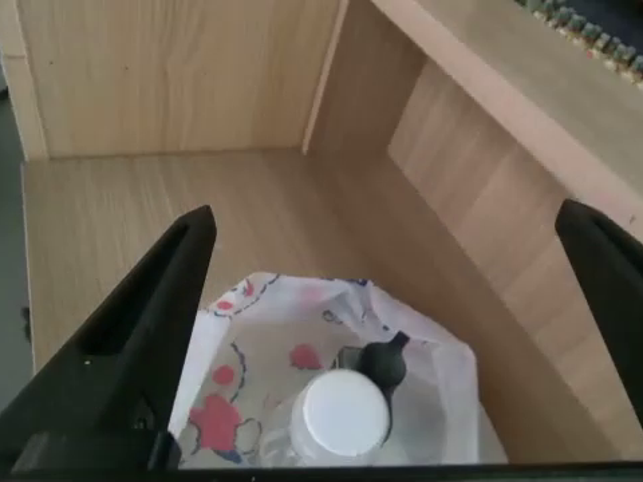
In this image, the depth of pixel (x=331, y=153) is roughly 63.5 cm.
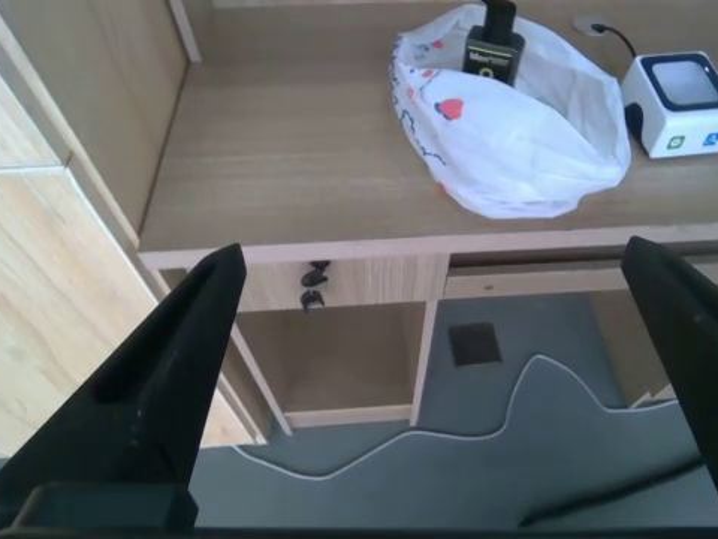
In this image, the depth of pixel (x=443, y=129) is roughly 45.9 cm.
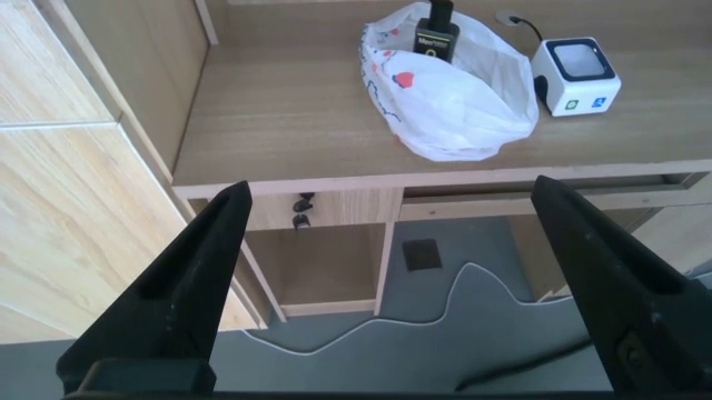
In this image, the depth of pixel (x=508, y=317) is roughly 104.1 cm.
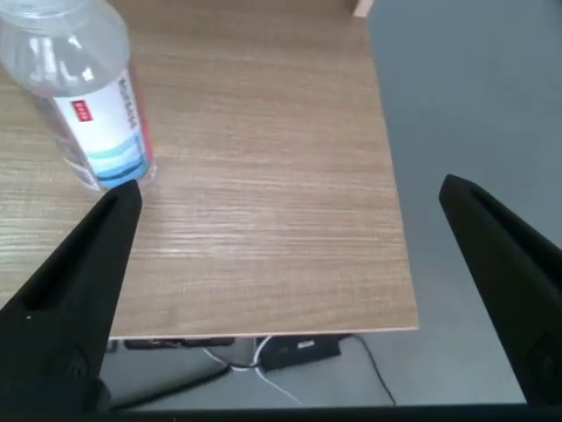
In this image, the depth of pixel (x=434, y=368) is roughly 105.8 cm.
